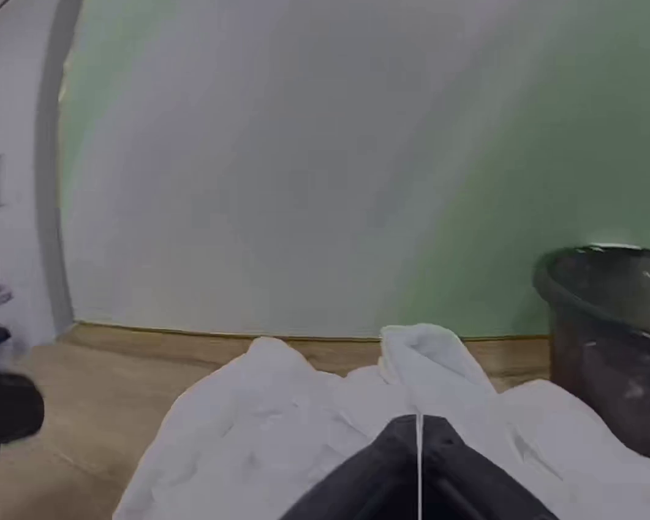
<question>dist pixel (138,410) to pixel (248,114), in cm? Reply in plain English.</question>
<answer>The estimated distance from pixel (248,114) to pixel (138,410) is 41 cm.</answer>
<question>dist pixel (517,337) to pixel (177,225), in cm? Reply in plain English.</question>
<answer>The estimated distance from pixel (177,225) to pixel (517,337) is 56 cm.</answer>
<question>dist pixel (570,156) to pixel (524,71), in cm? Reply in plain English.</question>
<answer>The estimated distance from pixel (524,71) to pixel (570,156) is 14 cm.</answer>
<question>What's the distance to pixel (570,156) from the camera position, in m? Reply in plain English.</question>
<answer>The estimated depth of pixel (570,156) from the camera is 0.39 m.</answer>
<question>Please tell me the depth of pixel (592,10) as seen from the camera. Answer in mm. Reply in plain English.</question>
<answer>Looking through the camera, pixel (592,10) is about 336 mm away.</answer>
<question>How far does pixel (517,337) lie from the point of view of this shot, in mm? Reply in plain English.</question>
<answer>From where the picture was taken, pixel (517,337) is about 456 mm away.</answer>
